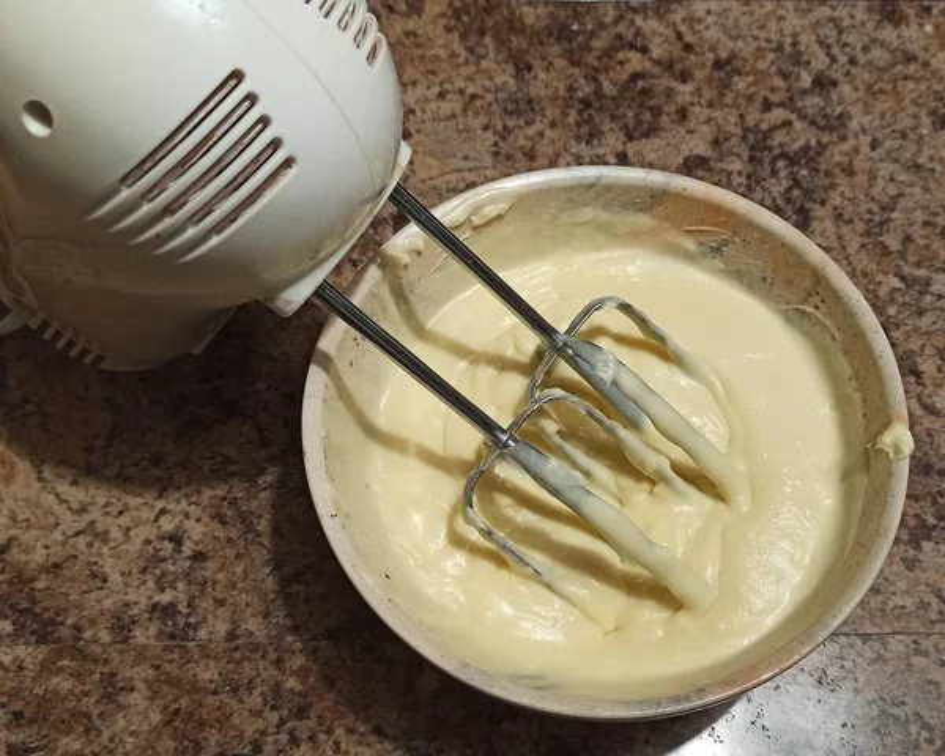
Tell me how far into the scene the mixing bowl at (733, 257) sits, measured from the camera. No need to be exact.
The mixing bowl at (733, 257) sits about 603 mm away.

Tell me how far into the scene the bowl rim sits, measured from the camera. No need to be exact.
The bowl rim sits about 501 mm away.

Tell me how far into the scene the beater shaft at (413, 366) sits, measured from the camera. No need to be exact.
The beater shaft at (413, 366) sits about 531 mm away.

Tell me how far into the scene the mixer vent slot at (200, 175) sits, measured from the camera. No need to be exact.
The mixer vent slot at (200, 175) sits about 447 mm away.

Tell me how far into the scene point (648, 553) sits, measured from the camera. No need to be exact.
Point (648, 553) sits about 529 mm away.

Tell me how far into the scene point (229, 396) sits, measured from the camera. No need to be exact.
Point (229, 396) sits about 611 mm away.

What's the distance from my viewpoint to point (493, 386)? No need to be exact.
Close to 594 mm.

